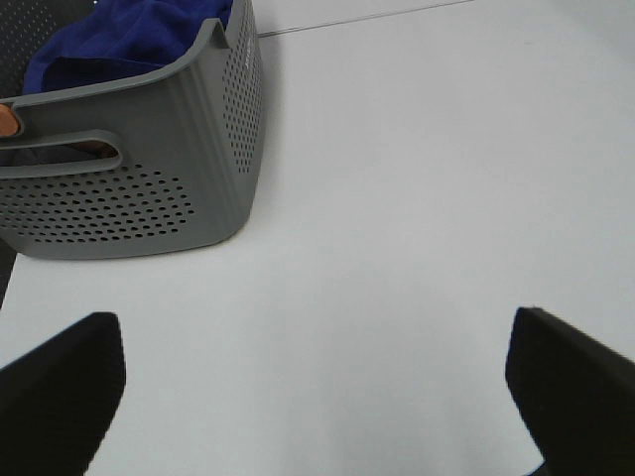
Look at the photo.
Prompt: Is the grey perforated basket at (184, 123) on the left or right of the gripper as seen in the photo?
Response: left

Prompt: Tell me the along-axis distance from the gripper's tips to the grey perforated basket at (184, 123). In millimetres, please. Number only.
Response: 242

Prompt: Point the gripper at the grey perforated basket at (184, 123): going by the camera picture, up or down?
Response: up

